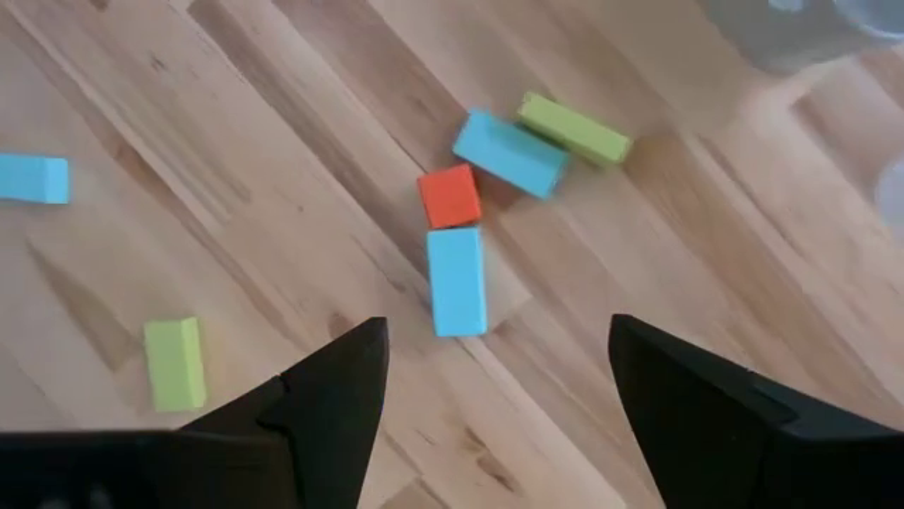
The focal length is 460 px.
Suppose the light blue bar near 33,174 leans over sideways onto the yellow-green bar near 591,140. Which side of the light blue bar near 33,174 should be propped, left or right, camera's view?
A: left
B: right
B
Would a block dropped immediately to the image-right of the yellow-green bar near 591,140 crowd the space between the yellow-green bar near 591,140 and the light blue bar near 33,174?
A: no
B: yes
A
